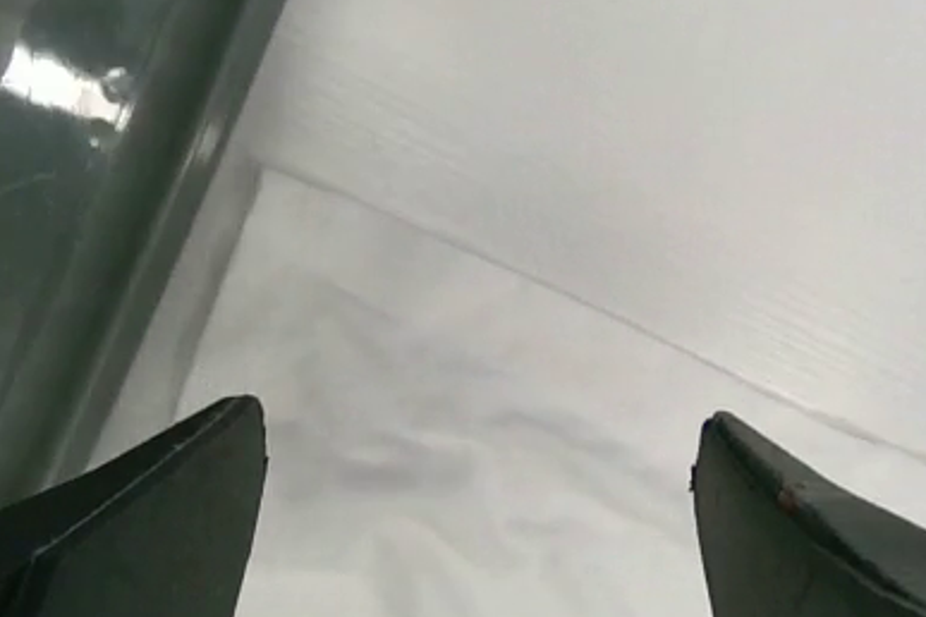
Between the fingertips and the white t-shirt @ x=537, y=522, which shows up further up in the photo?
The fingertips

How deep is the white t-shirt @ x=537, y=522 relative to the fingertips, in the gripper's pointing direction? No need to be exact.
7 cm

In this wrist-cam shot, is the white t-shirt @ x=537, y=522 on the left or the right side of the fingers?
Right

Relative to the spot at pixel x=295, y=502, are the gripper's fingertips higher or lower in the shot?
Higher

